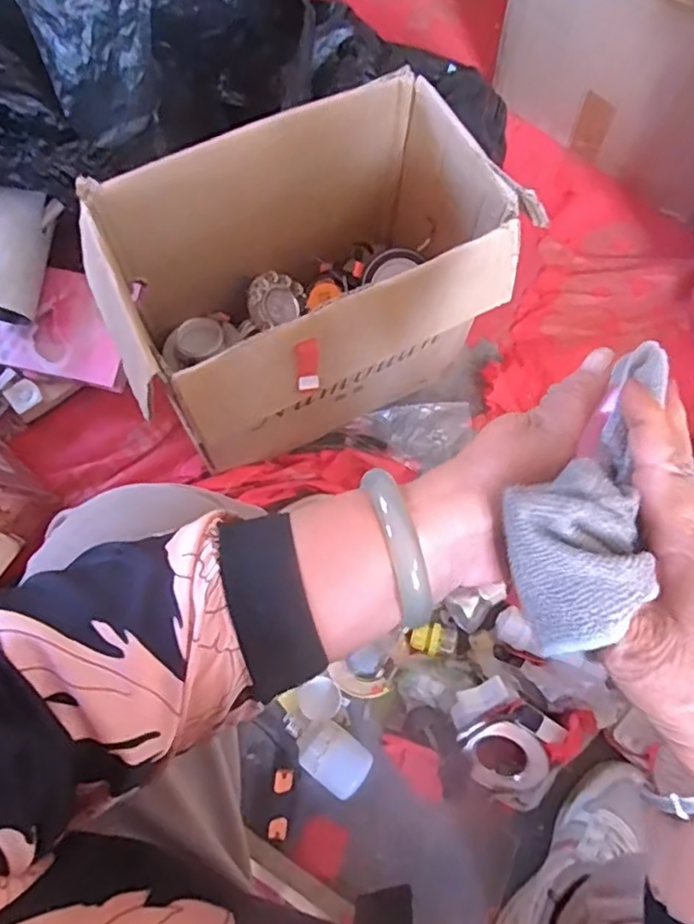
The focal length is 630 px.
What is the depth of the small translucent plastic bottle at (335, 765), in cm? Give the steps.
Edges: (303, 732), (363, 783)
Actual span ≈ 8.8 cm
Span in pixels = sqrt((363 - 303)^2 + (783 - 732)^2) = 79 px
Distance = focal length * actual span / span in pixels = 630 * 8.8 / 79 = 70.2 cm
